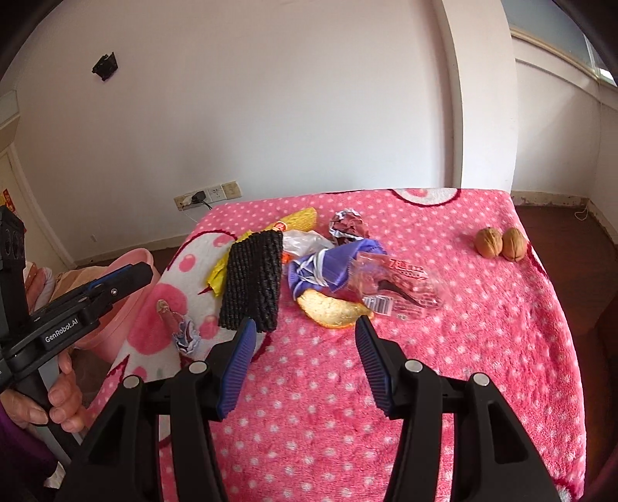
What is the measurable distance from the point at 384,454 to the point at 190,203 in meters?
1.247

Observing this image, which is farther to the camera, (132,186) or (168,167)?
(132,186)

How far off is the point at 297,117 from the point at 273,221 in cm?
66.8

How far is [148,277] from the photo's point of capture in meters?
0.154

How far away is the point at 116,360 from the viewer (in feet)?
0.685

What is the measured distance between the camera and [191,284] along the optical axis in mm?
294

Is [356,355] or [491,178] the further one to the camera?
[491,178]

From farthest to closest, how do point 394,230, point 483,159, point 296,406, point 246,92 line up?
point 246,92 → point 483,159 → point 394,230 → point 296,406

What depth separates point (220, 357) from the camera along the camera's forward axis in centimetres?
8.4

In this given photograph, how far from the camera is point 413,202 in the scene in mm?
295

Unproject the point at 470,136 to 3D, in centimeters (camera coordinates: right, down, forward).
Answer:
(58.2, -44.9, 61.3)

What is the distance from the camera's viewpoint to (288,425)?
0.146 meters

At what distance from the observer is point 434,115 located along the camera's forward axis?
68.5 centimetres

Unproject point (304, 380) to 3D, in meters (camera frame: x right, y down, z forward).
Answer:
(-0.003, 0.094, 0.172)

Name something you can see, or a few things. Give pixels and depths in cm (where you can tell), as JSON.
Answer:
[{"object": "crumpled foil", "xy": [348, 227], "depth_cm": 24.4}, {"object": "small torn wrapper", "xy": [185, 332], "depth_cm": 21.9}, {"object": "orange peel", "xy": [332, 308], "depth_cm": 21.2}, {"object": "clear printed wrapper", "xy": [397, 289]}, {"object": "purple wrapper", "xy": [332, 266], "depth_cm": 20.1}, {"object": "black foam net", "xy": [255, 281]}]

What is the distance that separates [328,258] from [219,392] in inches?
6.10

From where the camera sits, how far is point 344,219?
24.6 centimetres

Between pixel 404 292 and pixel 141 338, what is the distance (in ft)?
0.976
